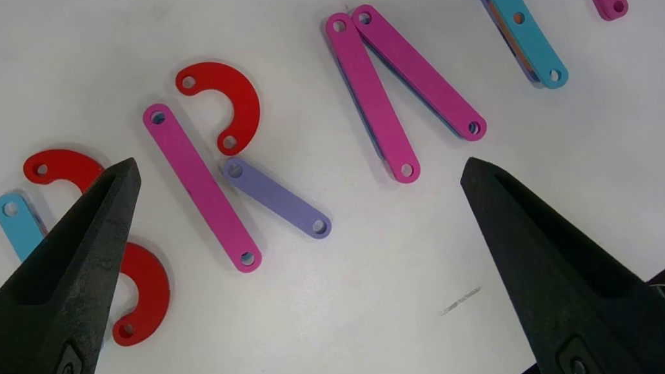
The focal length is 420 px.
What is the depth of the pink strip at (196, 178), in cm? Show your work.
Actual span ≈ 13.1 cm
Endpoints: (150, 106), (254, 269)
Span in pixels = √((254 − 150)² + (269 − 106)²) = 193 px
Distance from the camera = focal length × actual span / span in pixels = 420 × 13.1 / 193 = 28.5 cm
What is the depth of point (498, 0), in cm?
30.5
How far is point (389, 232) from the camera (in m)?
0.304
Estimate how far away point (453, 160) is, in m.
0.310
